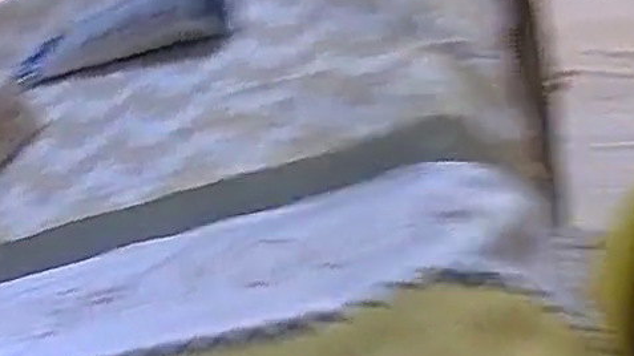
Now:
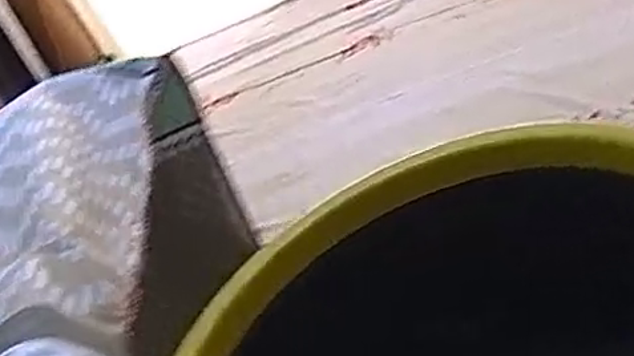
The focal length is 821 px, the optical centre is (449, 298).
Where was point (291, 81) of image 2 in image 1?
out of view
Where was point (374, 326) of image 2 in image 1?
out of view
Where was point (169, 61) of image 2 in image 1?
out of view
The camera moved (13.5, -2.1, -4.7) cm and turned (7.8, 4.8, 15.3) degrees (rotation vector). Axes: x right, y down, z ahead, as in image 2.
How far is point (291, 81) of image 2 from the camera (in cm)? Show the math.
Same point in image 1: out of view, so can't triangulate
Depth by eye ≈ 184.1 cm
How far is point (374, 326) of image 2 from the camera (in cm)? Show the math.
Same point in image 1: out of view, so can't triangulate
Depth by eye ≈ 36.3 cm
